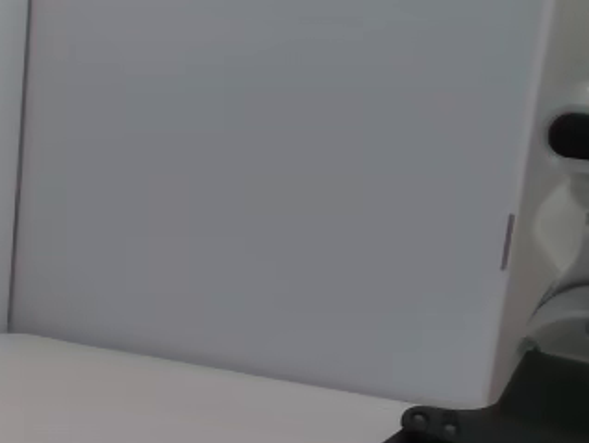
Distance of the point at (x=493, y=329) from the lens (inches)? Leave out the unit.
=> 33.8
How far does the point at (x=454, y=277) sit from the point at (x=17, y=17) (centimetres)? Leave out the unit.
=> 39.0
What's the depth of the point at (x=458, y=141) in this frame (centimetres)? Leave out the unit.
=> 84.0
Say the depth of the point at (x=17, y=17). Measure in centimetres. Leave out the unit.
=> 87.2
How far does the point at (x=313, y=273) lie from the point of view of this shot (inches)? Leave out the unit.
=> 34.5
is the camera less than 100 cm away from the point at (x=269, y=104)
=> Yep.
